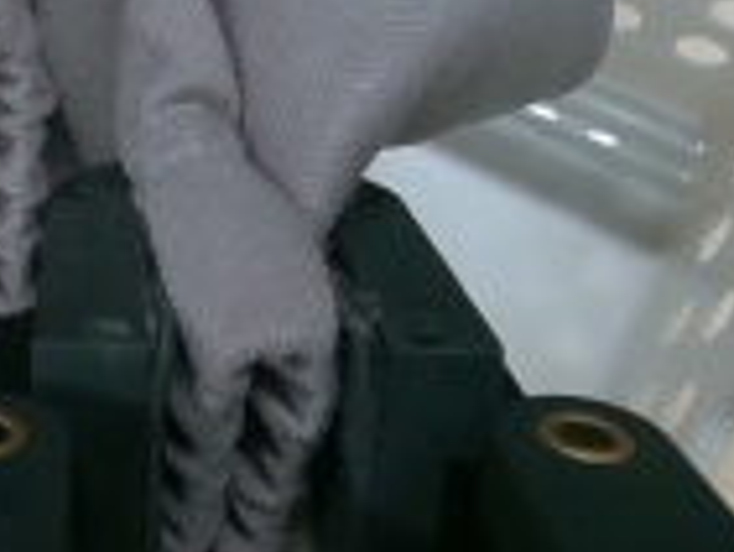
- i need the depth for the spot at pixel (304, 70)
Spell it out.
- Ninety-four millimetres.
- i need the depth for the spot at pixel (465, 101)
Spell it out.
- One hundred one millimetres.
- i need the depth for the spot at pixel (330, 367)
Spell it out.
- Eighty-five millimetres.
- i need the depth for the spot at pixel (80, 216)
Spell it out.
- Eighty-eight millimetres.
